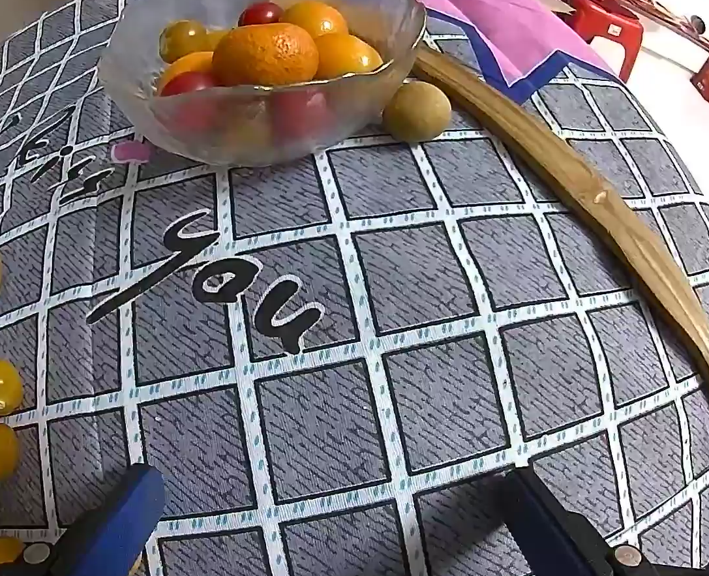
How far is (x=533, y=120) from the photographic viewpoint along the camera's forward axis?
16.7cm

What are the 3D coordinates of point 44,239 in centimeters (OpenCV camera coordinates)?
(-13.2, -2.7, 13.6)

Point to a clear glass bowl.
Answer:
(391, 30)

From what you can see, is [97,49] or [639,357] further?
[97,49]

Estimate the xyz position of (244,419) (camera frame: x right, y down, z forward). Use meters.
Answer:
(-0.033, 0.039, 0.111)

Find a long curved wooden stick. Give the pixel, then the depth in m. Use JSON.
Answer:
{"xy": [619, 220], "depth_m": 0.145}

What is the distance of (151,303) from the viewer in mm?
126

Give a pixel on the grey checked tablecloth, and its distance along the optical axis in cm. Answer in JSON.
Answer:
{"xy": [391, 331], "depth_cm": 12.6}

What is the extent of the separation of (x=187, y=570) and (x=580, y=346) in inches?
5.95

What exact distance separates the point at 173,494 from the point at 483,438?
0.318ft

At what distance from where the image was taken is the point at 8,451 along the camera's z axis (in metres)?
0.09

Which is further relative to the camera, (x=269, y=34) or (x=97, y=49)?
(x=97, y=49)

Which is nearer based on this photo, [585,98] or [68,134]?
[68,134]

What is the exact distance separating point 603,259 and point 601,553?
12.2 centimetres

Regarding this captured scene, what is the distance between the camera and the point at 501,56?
20.1 cm

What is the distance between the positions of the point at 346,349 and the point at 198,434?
5.3 centimetres

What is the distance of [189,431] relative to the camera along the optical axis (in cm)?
10.9

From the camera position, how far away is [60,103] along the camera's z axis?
0.586 feet

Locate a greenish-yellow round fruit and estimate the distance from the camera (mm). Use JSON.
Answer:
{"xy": [415, 112], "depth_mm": 147}

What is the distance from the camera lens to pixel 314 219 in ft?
0.47

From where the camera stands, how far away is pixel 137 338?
0.12 m
